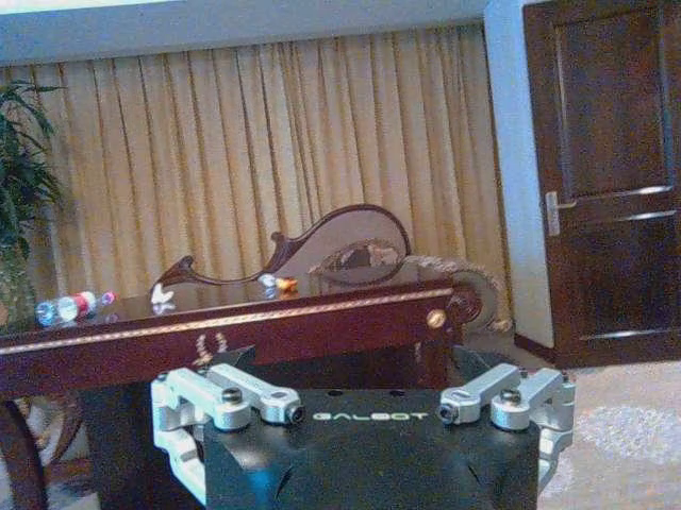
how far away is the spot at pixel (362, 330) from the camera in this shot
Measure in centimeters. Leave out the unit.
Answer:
100
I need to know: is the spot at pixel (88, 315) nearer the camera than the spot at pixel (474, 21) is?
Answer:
yes
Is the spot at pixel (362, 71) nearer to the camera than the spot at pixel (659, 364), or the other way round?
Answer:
spot at pixel (659, 364)
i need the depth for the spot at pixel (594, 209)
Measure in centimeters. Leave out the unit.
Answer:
225
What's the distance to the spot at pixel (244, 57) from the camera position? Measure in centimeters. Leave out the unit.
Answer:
301
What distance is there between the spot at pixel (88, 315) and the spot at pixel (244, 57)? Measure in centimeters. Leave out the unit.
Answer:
251
